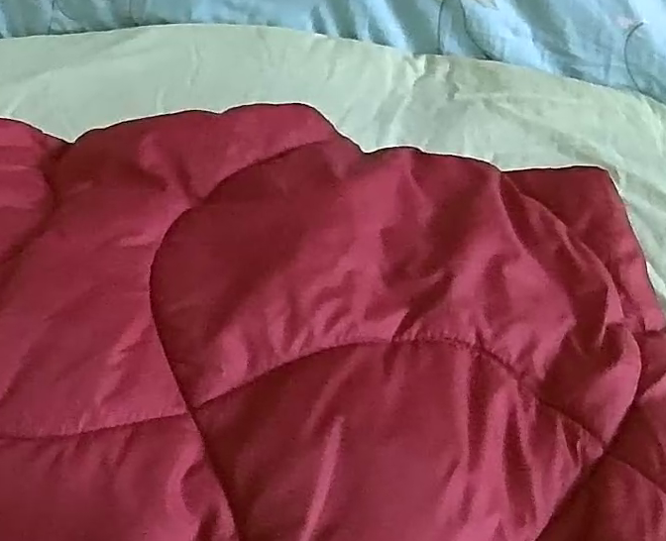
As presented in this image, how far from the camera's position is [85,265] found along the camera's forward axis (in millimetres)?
221

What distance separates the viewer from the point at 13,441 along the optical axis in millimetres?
166

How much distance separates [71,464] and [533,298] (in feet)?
0.589

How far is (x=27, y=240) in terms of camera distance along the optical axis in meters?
0.244

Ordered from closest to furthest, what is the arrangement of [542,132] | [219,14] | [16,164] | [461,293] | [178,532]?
1. [178,532]
2. [461,293]
3. [16,164]
4. [542,132]
5. [219,14]

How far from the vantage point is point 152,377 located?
0.188m

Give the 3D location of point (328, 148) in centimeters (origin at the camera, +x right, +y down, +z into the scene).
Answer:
(0.0, -5.8, 28.6)

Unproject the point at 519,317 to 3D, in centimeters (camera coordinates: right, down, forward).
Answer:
(7.2, 1.5, 22.6)

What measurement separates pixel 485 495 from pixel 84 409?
0.128 m

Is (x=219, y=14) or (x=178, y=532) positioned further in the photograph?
(x=219, y=14)

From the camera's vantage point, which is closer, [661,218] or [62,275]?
[62,275]

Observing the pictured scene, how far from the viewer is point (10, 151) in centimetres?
30.7

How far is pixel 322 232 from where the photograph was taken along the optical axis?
0.231m

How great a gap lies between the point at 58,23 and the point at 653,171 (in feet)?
2.055

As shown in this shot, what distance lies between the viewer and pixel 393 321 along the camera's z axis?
8.31 inches

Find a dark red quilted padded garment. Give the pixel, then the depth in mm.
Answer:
(205,450), 173 mm

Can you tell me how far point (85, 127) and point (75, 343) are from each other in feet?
1.172

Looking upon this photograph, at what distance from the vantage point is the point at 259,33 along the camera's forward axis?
0.585 metres
